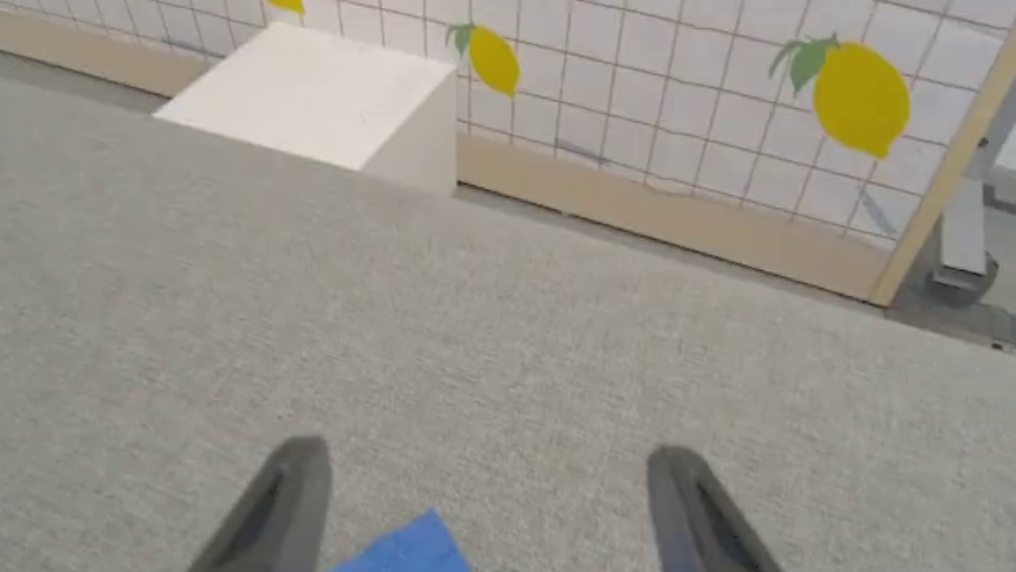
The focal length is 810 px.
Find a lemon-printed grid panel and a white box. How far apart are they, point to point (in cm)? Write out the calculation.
Lemon-printed grid panel: pixel (554, 0), depth ≈ 72.9 cm
White box: pixel (320, 100), depth ≈ 77.7 cm
Offset in the image plane ≈ 23.2 cm
Depth offset = 77.7 - 72.9 = 4.8 cm
Total distance = sqrt(offset in the image plane^2 + depth offset^2) = sqrt(23.2^2 + 4.8^2) = 23.7 cm
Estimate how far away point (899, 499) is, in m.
0.230
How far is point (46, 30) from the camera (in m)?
1.038
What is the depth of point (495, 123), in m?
0.850
